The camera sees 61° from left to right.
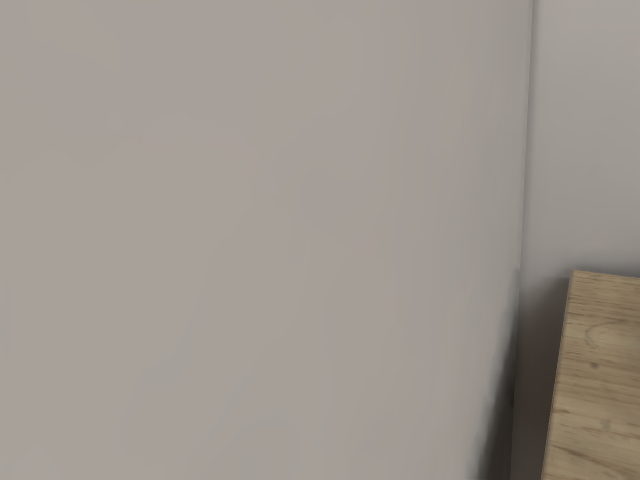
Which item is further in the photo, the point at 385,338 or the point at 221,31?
the point at 385,338

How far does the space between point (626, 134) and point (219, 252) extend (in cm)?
46.7

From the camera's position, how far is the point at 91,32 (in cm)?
6.6

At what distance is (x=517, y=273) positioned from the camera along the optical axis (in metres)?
0.573

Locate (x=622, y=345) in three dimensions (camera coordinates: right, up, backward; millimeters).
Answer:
(254, -89, -460)

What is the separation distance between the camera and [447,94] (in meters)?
0.224

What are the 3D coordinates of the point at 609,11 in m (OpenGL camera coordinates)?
(0.217, 0.171, -0.411)

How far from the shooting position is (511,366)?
0.640 meters

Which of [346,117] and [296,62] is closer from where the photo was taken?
[296,62]

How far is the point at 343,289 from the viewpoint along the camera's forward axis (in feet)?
0.485

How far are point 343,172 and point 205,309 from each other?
60 millimetres

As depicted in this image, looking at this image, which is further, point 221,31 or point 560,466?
point 560,466

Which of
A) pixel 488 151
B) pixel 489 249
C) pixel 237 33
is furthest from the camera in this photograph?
pixel 489 249

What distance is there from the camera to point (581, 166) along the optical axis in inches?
19.47

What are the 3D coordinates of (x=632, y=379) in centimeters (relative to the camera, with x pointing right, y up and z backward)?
(24.7, -11.0, -43.4)

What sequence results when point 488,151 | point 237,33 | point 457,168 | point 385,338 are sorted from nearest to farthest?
point 237,33 < point 385,338 < point 457,168 < point 488,151

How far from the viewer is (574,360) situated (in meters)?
0.457

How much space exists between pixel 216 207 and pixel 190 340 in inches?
0.89

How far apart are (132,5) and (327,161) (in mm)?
65

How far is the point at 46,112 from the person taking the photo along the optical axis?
62 millimetres

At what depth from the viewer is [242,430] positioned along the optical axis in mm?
109

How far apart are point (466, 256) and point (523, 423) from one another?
552 mm

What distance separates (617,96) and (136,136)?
468 mm
